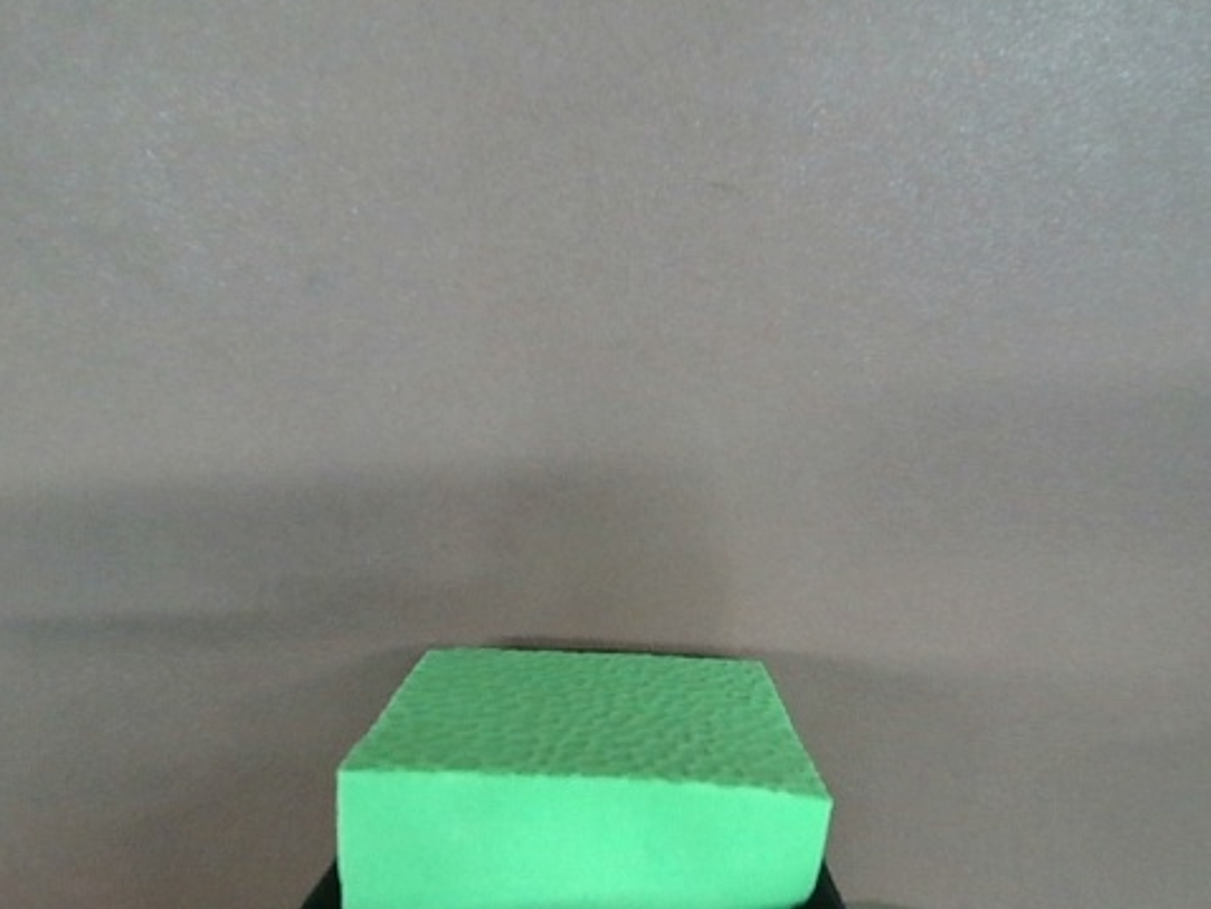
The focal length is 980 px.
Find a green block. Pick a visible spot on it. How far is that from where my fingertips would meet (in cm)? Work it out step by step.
Where the fingertips would meet: pixel (585, 849), depth ~ 16.4 cm
Green block: pixel (583, 831), depth ~ 11.7 cm
Ahead = object depth - fingertip depth = 11.7 - 16.4 = -4.7 cm
Right of the fingertips ~ 0.3 cm
Down from the fingertips ~ -1.9 cm
Distance = sqrt(ahead**2 + right**2 + down**2) = sqrt((-4.7)**2 + 0.3**2 + (-1.9)**2) = 5.1 cm
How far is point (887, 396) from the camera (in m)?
0.18
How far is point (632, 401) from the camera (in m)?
0.18
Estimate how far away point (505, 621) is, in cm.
18.7
